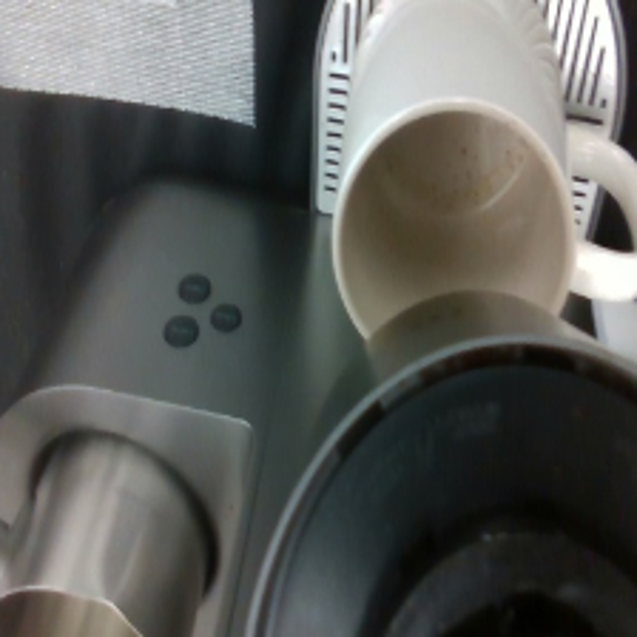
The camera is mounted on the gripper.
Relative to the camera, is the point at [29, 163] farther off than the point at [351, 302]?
Yep.
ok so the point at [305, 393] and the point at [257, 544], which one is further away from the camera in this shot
The point at [305, 393].
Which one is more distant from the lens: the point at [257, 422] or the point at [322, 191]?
The point at [322, 191].
